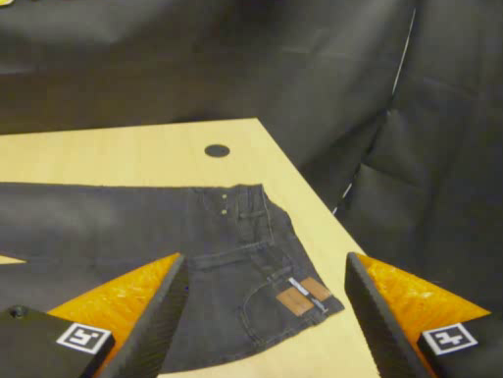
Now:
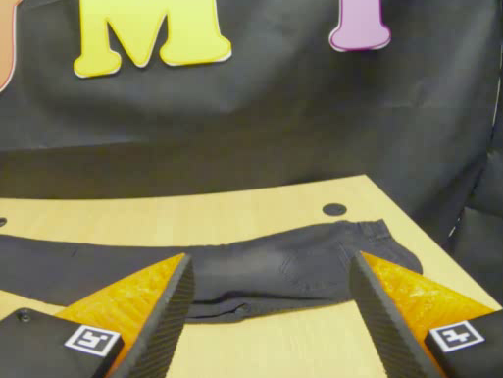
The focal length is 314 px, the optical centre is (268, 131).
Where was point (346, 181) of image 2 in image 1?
[236, 124]
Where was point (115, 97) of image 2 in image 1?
[6, 28]
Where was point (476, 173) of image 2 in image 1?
[373, 130]
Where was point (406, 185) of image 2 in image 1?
[296, 132]
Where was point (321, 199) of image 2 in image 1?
[205, 141]
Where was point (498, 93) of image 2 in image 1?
[406, 53]
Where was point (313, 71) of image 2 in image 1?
[205, 7]
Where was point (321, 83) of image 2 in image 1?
[212, 20]
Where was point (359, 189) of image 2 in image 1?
[249, 136]
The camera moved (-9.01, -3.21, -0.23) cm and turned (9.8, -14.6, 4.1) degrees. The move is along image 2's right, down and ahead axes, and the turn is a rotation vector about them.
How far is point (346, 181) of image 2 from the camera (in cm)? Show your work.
Match in image 1: (236, 124)
Lens distortion: too large to triangulate
Estimated depth ≈ 79.0 cm
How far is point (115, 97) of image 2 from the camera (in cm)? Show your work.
Match in image 1: (6, 28)
Lens distortion: too large to triangulate
Estimated depth ≈ 62.0 cm
